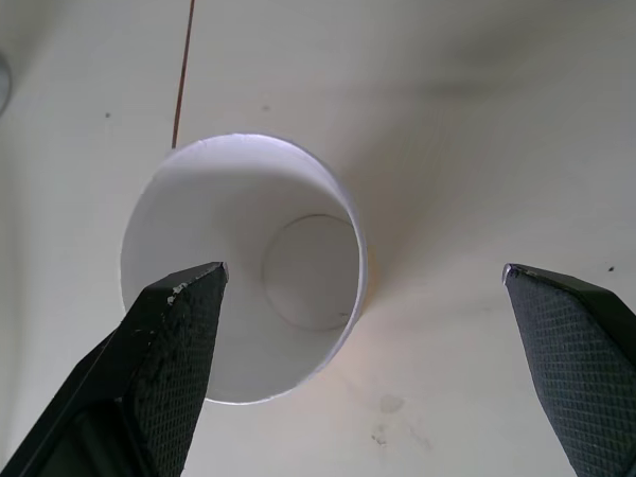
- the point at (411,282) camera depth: 7 in
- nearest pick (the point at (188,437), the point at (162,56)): the point at (188,437)
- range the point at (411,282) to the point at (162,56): 7 in
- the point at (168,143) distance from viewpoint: 9 in
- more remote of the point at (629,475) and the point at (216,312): the point at (216,312)
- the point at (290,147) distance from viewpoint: 5 in
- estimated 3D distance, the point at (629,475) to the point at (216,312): 3 in
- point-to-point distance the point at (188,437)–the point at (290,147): 3 in
